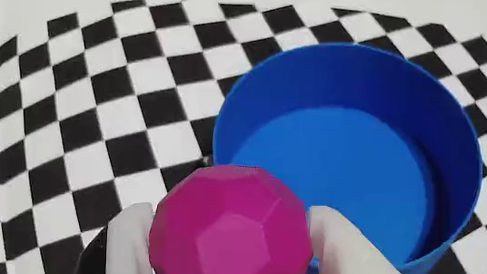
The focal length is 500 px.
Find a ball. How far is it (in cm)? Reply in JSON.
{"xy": [230, 240], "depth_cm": 10.0}
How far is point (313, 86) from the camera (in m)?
0.221
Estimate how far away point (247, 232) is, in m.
0.101
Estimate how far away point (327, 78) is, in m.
0.218
